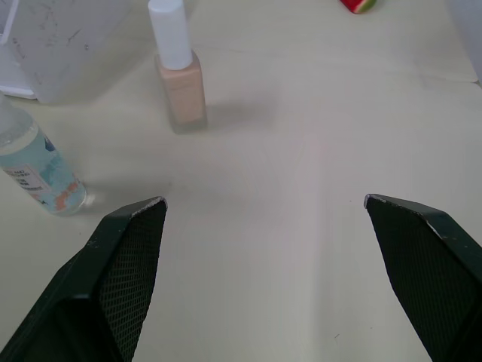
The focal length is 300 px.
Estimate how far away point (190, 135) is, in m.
0.27
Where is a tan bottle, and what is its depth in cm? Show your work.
Pixel: (178, 64)
Edges: (157, 69), (197, 58)
Apparent size = sqrt((197 - 157)^2 + (69 - 58)^2) = 41 px
Actual size: about 3.1 cm
Distance = focal length * actual size / apparent size = 300 * 3.1 / 41 = 22.7 cm
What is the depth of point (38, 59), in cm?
26.8
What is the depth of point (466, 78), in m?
0.32
